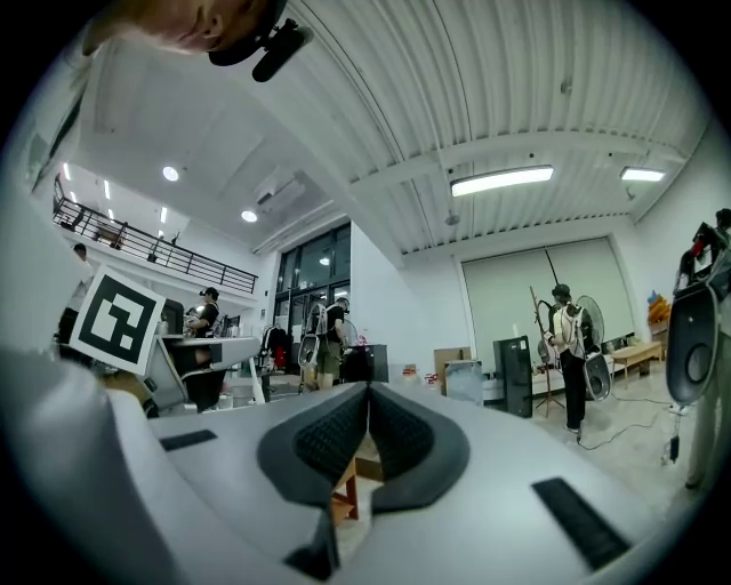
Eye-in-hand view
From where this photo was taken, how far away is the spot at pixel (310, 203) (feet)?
17.1 ft

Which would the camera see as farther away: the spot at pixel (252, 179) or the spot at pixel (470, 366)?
the spot at pixel (252, 179)

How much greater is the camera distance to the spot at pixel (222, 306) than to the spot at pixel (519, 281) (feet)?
10.2 ft

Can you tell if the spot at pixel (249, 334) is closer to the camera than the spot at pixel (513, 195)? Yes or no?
no

